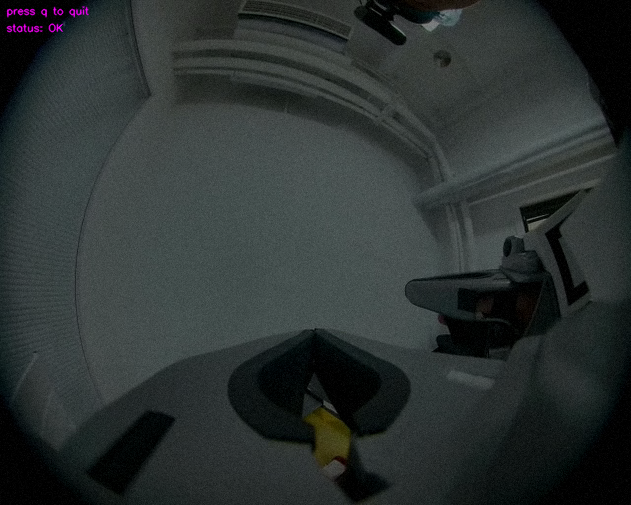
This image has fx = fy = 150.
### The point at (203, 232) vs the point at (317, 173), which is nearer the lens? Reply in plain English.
Between the point at (203, 232) and the point at (317, 173), the one that comes first in depth is the point at (203, 232).

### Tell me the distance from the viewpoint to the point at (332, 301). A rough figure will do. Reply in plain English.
From where the picture was taken, the point at (332, 301) is about 102 cm away.

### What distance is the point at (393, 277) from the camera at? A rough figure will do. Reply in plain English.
The distance between the camera and the point at (393, 277) comes out to 129 cm.

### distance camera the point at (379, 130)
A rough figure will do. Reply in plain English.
The point at (379, 130) has a depth from the camera of 163 cm.

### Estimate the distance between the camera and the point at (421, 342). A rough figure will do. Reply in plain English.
The distance between the lens and the point at (421, 342) is 134 cm.

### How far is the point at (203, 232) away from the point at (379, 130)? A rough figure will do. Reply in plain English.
The distance from the point at (203, 232) to the point at (379, 130) is 237 cm.

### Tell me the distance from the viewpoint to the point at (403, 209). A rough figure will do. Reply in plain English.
The camera is separated from the point at (403, 209) by 151 cm.

